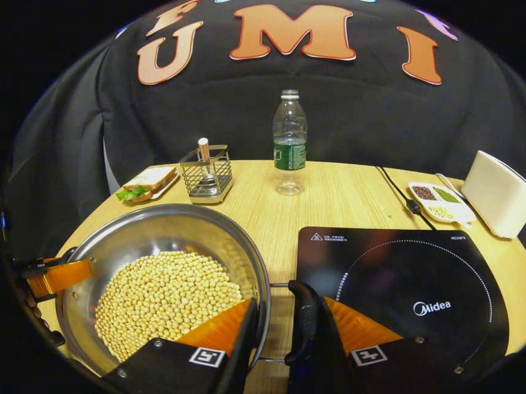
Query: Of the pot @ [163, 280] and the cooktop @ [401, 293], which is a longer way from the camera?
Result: pot
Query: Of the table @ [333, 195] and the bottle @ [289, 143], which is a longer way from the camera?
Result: table
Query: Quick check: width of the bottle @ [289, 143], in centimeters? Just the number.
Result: 5.9
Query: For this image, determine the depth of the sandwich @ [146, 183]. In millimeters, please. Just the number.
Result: 375
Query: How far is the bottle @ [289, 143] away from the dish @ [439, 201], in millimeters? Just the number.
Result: 363
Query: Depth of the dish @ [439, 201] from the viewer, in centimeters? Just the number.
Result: 35.0
